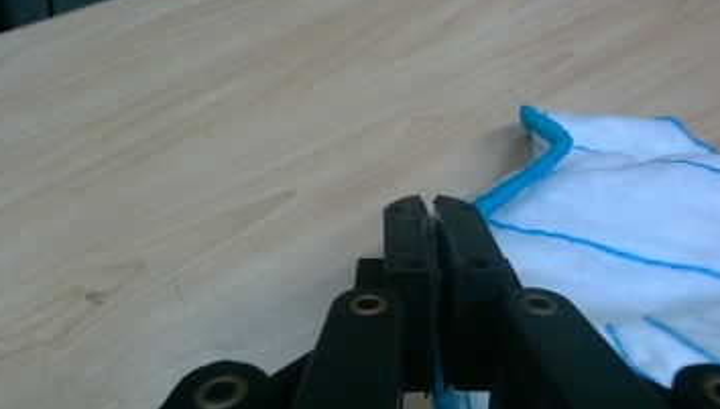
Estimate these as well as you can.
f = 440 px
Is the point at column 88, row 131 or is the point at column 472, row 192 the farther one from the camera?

point at column 88, row 131

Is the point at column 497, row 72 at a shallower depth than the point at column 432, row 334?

No

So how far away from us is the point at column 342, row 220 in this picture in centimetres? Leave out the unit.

20.1

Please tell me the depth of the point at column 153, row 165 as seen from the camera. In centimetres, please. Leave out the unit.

22.5

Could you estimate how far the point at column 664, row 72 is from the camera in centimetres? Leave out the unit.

23.6

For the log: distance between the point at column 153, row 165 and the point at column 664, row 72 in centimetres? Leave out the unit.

27.6

